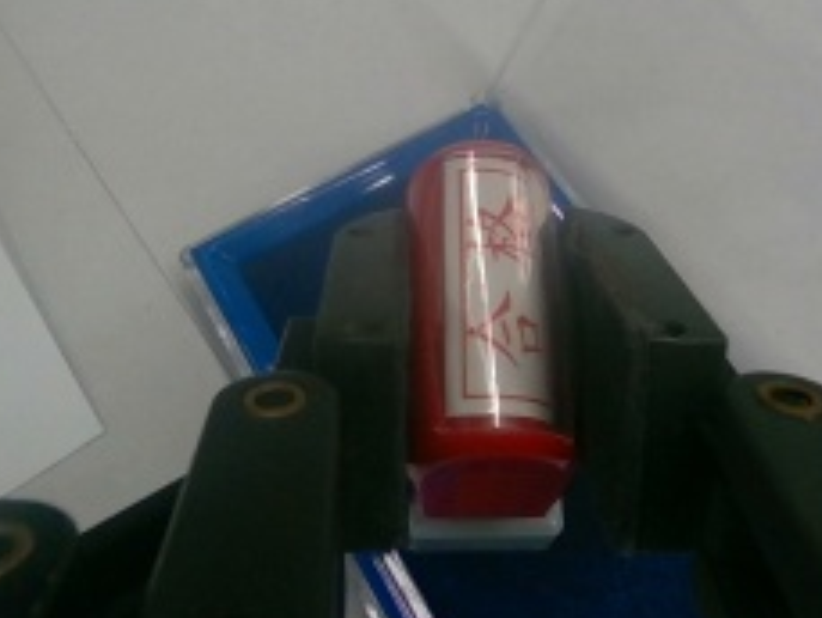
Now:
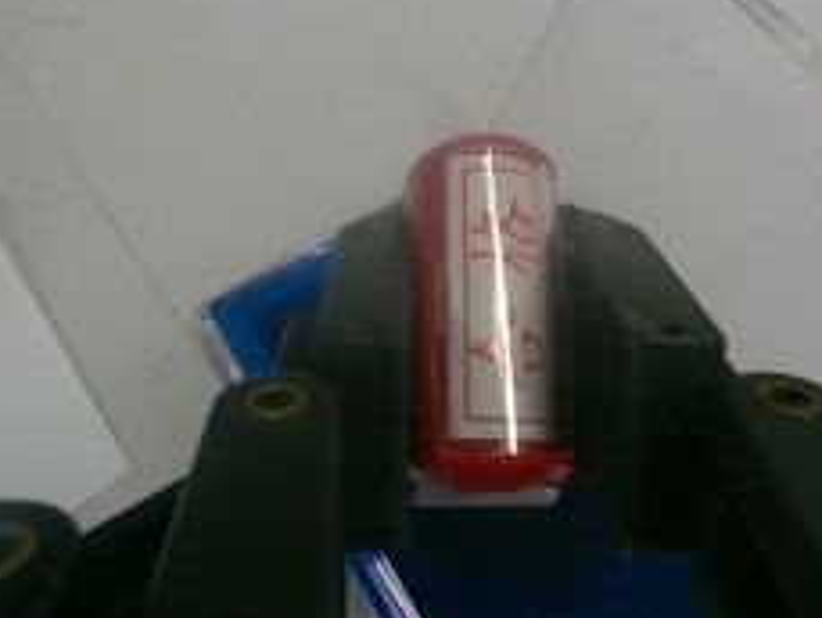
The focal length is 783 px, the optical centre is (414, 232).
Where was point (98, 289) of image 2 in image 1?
[73, 236]
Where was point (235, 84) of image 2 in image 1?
[228, 23]
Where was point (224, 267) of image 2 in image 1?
[211, 214]
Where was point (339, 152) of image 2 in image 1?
[339, 95]
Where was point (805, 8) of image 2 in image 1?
out of view
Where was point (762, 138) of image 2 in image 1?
[802, 85]
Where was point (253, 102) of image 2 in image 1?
[246, 41]
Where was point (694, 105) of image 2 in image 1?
[727, 50]
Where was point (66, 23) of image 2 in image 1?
out of view
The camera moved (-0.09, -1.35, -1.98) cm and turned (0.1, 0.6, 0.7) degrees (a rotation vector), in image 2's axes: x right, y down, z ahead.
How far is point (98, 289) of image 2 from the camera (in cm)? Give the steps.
Match in image 1: (73, 236)
Lens distortion: small
Corrected for the turn = (73, 236) rotated by (-0.1, -0.6, -0.7) degrees = (63, 242)
Disparity in y = 242 - 289 = -47 px
Pixels from centre = 242 - 232 = 10 px
Depth = (focal length × move down - pixels from centre × move ahead) / disparity = (783 × (-1.35) - 10 × (-1.98)) / (-47) = (-1057.05 - (-19.8)) / (-47) = -1037.25 / (-47) = 22.1 cm
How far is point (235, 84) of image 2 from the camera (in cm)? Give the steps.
Match in image 1: (228, 23)
Lens distortion: small
Corrected for the turn = (228, 23) rotated by (-0.1, -0.6, -0.7) degrees = (217, 26)
Disparity in y = 26 - 84 = -58 px
Pixels from centre = 26 - 232 = -206 px
Depth = (focal length × move down - pixels from centre × move ahead) / disparity = (783 × (-1.35) - (-206) × (-1.98)) / (-58) = (-1057.05 - 407.88) / (-58) = -1464.93 / (-58) = 25.3 cm
